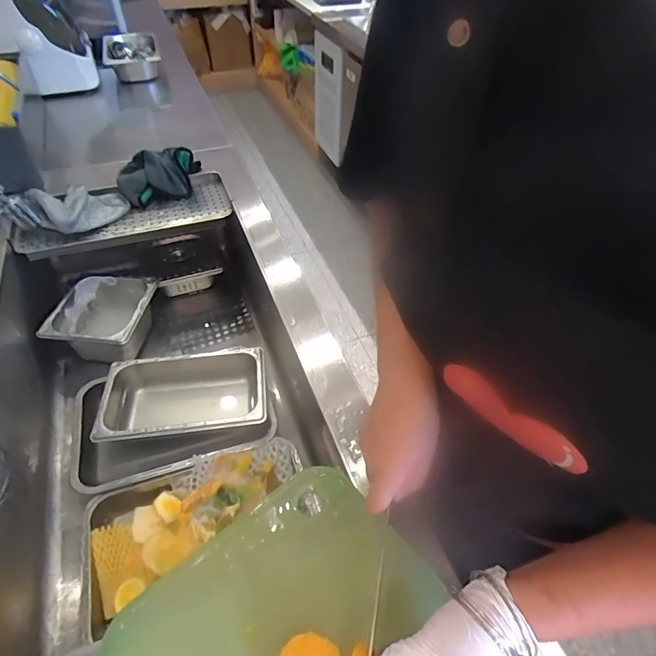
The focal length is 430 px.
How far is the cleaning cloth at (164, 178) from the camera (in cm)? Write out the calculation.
Edge pixels: (116, 185), (201, 166)
True size ~ 17.9 cm
Size in pixels = sqrt((201 - 116)**2 + (185 - 166)**2) = 87 px
Depth = focal length * true size / size in pixels = 430 * 17.9 / 87 = 88.5 cm
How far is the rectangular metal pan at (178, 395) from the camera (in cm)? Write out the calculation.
Edge pixels: (99, 404), (266, 385)
True size ~ 28.0 cm
Size in pixels = sqrt((266 - 99)**2 + (404 - 385)**2) = 168 px
Depth = focal length * true size / size in pixels = 430 * 28.0 / 168 = 71.7 cm
